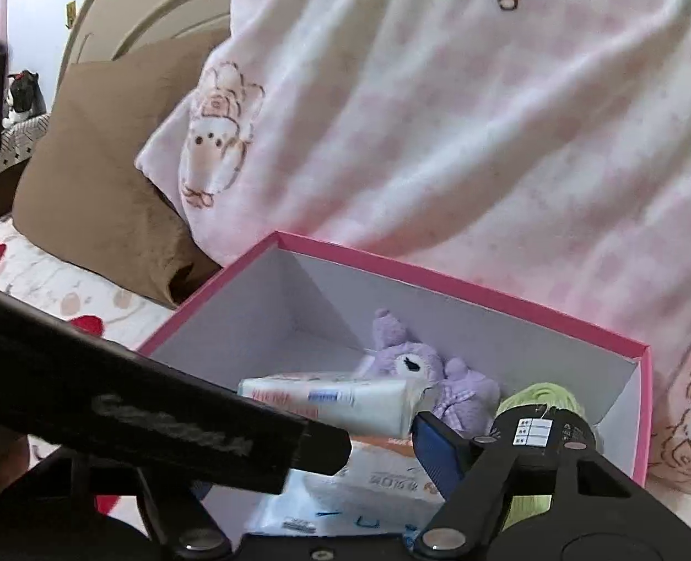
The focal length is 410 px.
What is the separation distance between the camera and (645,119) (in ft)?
0.62

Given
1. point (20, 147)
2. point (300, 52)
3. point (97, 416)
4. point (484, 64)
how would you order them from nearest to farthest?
point (97, 416) → point (484, 64) → point (300, 52) → point (20, 147)

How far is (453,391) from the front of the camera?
272 mm

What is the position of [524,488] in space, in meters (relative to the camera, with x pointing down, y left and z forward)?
(0.046, -0.042, 0.079)

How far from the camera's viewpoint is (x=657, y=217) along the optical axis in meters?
0.20

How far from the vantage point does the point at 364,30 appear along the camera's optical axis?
26.1 centimetres

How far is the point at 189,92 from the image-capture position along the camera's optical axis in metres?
0.39

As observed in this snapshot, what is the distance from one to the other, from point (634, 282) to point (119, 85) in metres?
0.61

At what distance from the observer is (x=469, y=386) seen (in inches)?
10.78

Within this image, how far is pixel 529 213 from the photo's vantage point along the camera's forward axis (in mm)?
252

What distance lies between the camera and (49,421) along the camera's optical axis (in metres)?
0.06

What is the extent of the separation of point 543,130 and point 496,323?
129mm

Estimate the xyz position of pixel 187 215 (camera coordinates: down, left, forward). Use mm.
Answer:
(-66, 152, 381)

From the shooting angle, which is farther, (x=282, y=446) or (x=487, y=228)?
(x=487, y=228)

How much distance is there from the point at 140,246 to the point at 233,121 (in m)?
0.18

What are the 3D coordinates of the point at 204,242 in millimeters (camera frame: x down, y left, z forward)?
(-39, 135, 385)

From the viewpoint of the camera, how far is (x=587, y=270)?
0.24 meters

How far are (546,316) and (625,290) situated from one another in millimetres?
60

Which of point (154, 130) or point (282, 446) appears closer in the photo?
point (282, 446)

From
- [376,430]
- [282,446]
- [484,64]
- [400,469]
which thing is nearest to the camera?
[282,446]

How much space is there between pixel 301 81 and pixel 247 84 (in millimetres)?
57

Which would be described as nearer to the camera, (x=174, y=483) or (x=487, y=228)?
(x=174, y=483)

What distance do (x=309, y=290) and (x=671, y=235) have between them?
10.75 inches
